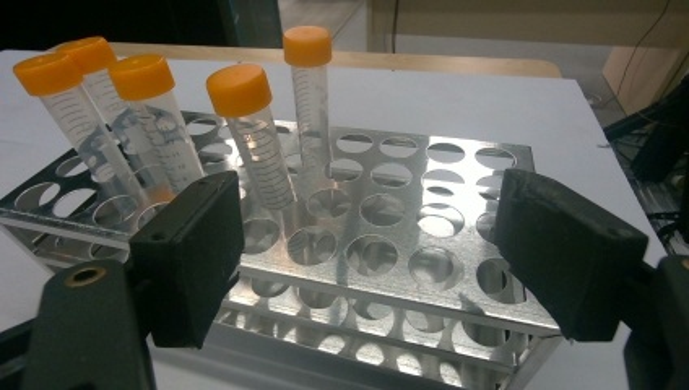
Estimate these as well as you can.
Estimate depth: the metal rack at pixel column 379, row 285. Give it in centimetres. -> 12.3 cm
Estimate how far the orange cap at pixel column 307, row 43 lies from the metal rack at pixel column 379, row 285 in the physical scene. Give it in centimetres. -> 10.2 cm
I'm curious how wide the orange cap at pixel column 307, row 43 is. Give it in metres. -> 0.020 m
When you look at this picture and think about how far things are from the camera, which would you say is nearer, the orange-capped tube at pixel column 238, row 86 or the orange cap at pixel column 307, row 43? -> The orange-capped tube
